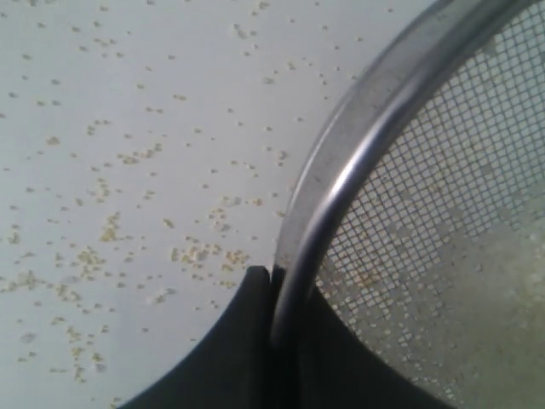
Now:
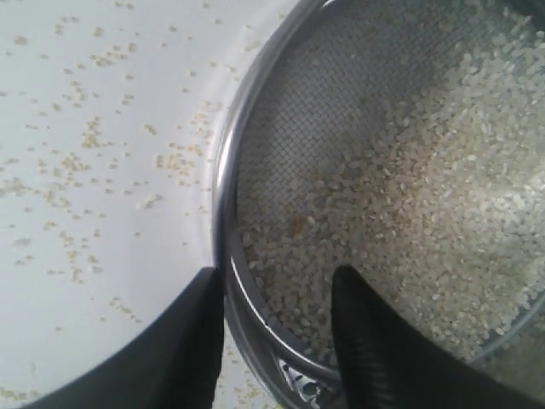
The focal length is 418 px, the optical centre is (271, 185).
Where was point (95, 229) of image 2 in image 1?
[105, 324]
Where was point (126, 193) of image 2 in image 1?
[139, 287]
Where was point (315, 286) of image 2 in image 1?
hidden
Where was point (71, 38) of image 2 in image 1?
[100, 138]
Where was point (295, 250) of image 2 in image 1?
hidden
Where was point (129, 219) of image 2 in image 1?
[140, 313]
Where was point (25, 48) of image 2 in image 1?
[55, 147]
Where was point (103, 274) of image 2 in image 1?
[109, 372]
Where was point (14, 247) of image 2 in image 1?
[22, 342]
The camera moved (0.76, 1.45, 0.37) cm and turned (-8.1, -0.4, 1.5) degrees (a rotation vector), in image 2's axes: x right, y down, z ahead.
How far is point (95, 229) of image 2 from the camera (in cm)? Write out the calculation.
Match in image 1: (105, 324)
Lens distortion: small
Corrected for the turn = (105, 324) rotated by (8.1, 0.4, -1.5) degrees = (117, 265)
Parallax in y = 265 - 229 = 36 px
Pixels from centre = 265 - 185 = 80 px
Depth = (focal length · move down - pixels from centre · move ahead) / parallax = (418 · 1.45 - 80 · 0.37) / 36 = (606.1 - 29.6) / 36 = 576.5 / 36 = 16.0 cm
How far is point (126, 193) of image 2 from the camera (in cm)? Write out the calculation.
Match in image 1: (139, 287)
Lens distortion: small
Corrected for the turn = (139, 287) rotated by (8.1, 0.4, -1.5) degrees = (147, 229)
Parallax in y = 229 - 193 = 36 px
Pixels from centre = 229 - 185 = 44 px
Depth = (focal length · move down - pixels from centre · move ahead) / parallax = (418 · 1.45 - 44 · 0.37) / 36 = (606.1 - 16.28) / 36 = 589.82 / 36 = 16.4 cm
